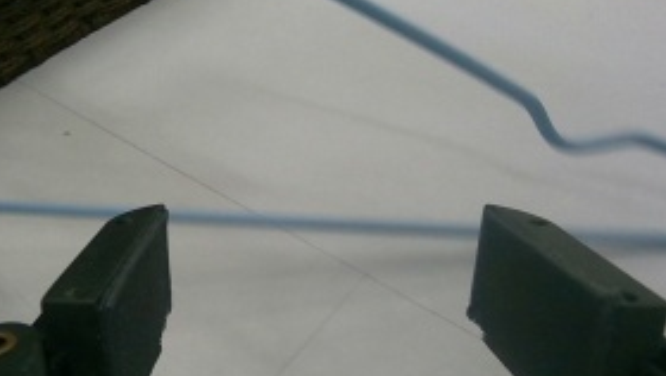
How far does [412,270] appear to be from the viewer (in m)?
0.200

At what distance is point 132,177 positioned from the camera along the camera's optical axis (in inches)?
9.92

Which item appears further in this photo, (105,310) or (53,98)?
(53,98)

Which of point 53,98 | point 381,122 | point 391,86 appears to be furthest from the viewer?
point 53,98

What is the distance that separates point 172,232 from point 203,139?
65mm

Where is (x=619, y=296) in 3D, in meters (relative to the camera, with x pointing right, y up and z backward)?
(0.038, -0.015, -0.073)

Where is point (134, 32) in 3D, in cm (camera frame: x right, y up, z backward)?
(-14.3, 11.2, -36.2)

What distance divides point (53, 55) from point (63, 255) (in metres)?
0.196

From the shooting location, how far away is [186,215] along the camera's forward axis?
0.230 meters

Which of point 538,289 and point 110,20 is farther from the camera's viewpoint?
point 110,20

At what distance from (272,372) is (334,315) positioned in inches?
1.21

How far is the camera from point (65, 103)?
12.04 inches

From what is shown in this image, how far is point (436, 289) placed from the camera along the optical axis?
194 millimetres

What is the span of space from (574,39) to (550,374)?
267 millimetres

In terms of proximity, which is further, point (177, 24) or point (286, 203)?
point (177, 24)

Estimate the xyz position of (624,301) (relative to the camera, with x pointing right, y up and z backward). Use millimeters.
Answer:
(38, -15, -72)

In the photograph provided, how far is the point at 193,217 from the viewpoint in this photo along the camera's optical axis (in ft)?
0.749

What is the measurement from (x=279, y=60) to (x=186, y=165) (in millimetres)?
99

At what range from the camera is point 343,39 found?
328 millimetres

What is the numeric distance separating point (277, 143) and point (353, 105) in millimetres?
47

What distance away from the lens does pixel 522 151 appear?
9.58 inches

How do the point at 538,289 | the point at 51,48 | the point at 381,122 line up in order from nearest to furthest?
the point at 538,289 → the point at 381,122 → the point at 51,48

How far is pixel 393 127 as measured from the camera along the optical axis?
0.263 metres
